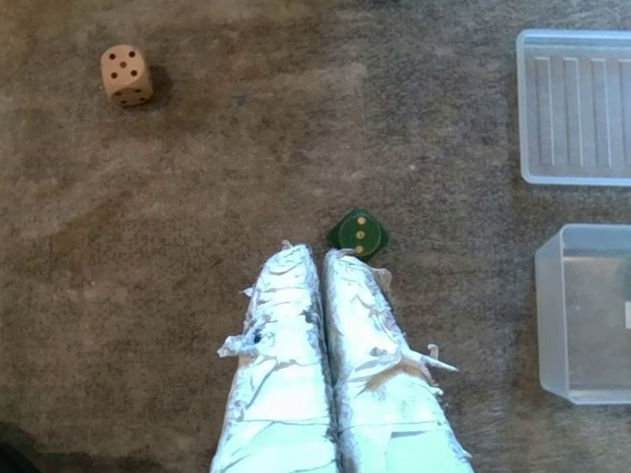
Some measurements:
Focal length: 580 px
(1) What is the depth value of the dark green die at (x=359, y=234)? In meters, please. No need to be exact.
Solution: 0.60
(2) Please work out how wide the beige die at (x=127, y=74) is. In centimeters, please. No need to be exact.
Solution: 5
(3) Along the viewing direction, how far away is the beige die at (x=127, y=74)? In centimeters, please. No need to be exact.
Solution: 63
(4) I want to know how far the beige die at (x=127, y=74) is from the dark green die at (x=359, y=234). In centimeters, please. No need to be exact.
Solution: 31
